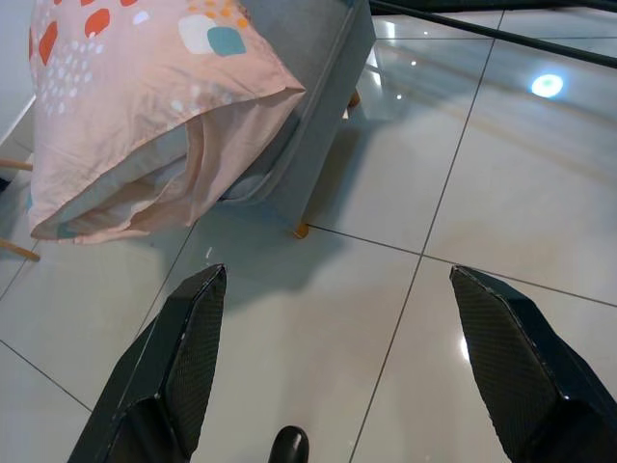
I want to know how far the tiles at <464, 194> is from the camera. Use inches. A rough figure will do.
34
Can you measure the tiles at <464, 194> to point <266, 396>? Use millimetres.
608
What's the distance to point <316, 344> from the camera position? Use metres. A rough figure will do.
0.82
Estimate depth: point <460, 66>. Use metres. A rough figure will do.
1.01
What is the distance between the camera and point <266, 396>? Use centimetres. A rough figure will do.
81
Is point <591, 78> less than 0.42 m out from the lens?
No.
